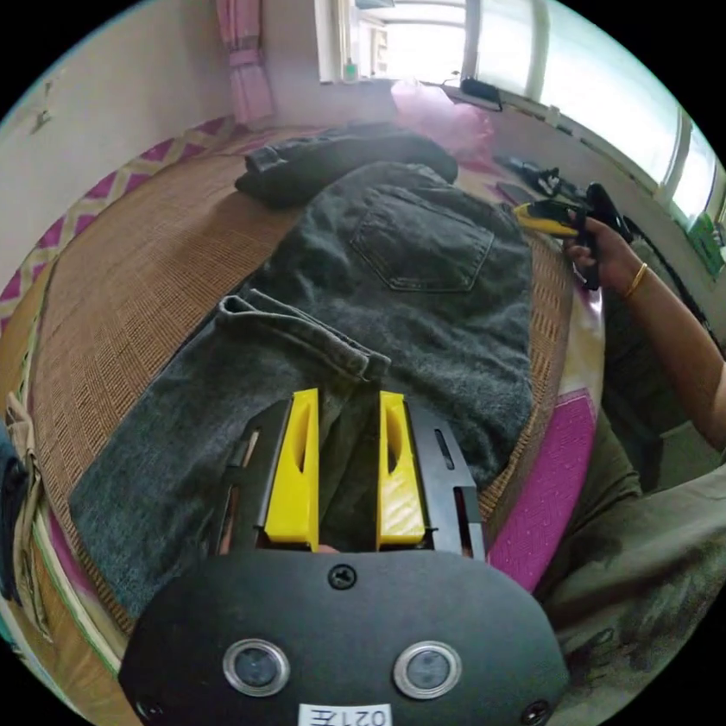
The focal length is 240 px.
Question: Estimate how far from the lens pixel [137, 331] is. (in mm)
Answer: 259 millimetres

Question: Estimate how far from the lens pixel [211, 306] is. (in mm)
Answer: 278 millimetres

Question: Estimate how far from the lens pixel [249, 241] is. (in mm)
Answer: 347 millimetres

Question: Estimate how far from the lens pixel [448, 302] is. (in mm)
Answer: 243 millimetres

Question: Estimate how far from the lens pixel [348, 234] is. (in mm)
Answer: 285 millimetres

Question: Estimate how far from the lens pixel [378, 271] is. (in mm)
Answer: 259 millimetres

